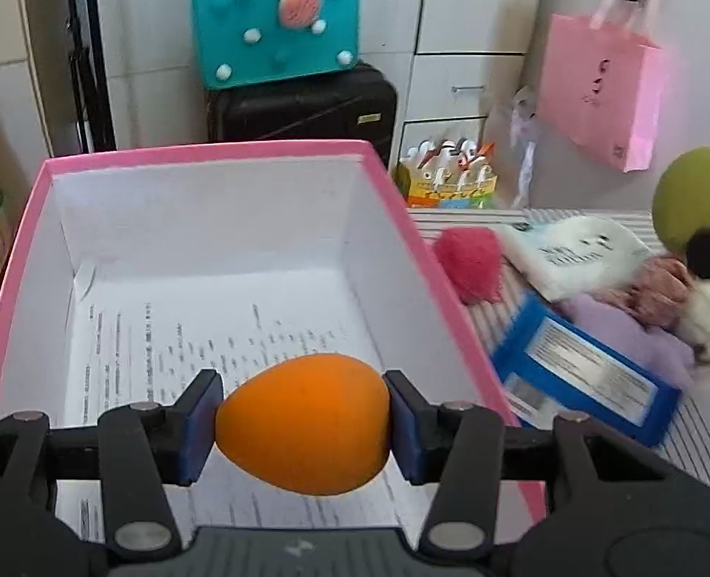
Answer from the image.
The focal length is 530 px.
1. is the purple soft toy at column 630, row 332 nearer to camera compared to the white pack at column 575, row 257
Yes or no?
yes
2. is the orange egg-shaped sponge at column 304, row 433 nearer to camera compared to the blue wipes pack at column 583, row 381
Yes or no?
yes
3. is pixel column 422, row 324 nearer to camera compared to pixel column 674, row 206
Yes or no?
no
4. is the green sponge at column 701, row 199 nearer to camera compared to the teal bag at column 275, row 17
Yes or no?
yes
